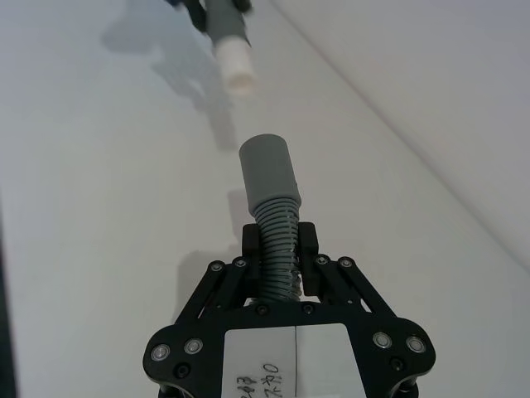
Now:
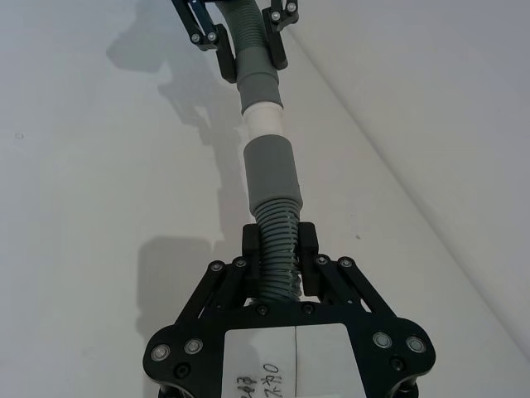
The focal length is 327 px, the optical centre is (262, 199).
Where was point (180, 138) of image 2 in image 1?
[132, 77]
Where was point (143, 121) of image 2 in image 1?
[92, 65]
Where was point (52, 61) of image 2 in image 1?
out of view
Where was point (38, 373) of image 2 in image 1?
[15, 290]
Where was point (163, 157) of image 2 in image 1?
[116, 96]
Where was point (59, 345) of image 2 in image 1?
[32, 266]
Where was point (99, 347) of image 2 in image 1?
[72, 265]
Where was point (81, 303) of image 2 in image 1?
[49, 230]
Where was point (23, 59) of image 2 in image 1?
out of view
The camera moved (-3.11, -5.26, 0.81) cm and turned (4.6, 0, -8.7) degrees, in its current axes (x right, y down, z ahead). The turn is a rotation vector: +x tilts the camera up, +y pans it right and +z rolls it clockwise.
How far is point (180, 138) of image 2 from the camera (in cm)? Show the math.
Match in image 1: (132, 77)
Lens distortion: small
Corrected for the turn = (132, 77) rotated by (-4.6, 0, 8.7) degrees = (153, 88)
Disparity in y = 88 - 138 = -50 px
Pixels from centre = 88 - 199 = -111 px
Depth = (focal length * move down - pixels from centre * move ahead) / disparity = (327 * (-5.26) - (-111) * 0.81) / (-50) = (-1720.02 - (-89.91)) / (-50) = -1630.11 / (-50) = 32.6 cm
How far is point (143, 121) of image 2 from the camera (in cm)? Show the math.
Match in image 1: (92, 65)
Lens distortion: small
Corrected for the turn = (92, 65) rotated by (-4.6, 0, 8.7) degrees = (117, 72)
Disparity in y = 72 - 121 = -49 px
Pixels from centre = 72 - 199 = -127 px
Depth = (focal length * move down - pixels from centre * move ahead) / disparity = (327 * (-5.26) - (-127) * 0.81) / (-49) = (-1720.02 - (-102.87)) / (-49) = -1617.15 / (-49) = 33.0 cm
